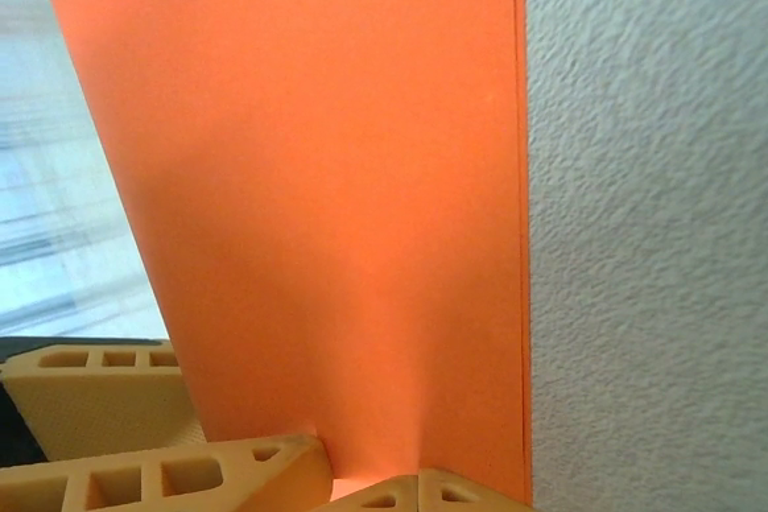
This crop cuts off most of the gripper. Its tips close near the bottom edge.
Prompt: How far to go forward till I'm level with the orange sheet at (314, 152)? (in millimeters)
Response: 9 mm

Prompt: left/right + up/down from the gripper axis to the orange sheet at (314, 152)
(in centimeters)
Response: Left: 1.6 cm, then up: 5.9 cm

